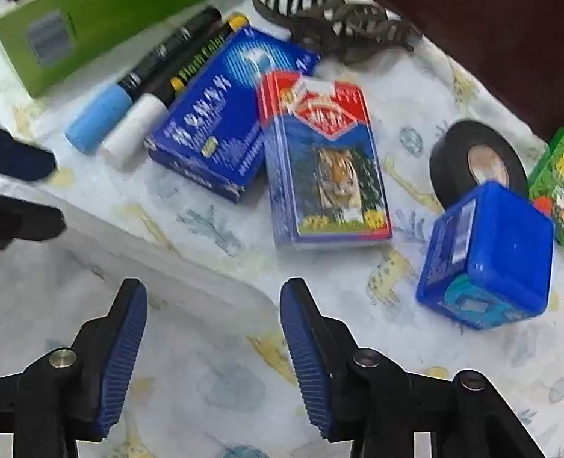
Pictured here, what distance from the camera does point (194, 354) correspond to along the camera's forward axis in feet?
0.52

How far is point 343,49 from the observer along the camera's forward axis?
22.9cm

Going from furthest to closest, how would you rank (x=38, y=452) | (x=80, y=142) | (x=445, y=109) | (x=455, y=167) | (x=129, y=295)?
(x=445, y=109) → (x=455, y=167) → (x=80, y=142) → (x=129, y=295) → (x=38, y=452)

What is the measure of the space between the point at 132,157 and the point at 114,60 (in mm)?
79

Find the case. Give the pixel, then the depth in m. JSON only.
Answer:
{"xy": [168, 256], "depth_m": 0.171}

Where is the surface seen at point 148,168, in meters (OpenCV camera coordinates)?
(-0.069, -0.032, 0.184)

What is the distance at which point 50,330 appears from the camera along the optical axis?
14.5cm

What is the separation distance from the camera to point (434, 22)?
0.22m

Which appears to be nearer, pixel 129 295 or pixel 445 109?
pixel 129 295

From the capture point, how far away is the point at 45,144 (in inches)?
6.90

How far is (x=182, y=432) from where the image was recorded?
14.4 cm

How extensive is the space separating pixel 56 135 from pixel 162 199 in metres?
0.08

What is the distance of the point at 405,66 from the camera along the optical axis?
24.9cm

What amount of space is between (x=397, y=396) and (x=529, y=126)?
0.24 meters

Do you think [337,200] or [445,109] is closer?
[337,200]

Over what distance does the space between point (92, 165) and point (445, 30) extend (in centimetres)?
24.9

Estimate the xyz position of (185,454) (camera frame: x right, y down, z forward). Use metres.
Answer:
(-0.038, 0.102, 0.141)

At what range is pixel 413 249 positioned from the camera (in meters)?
0.20
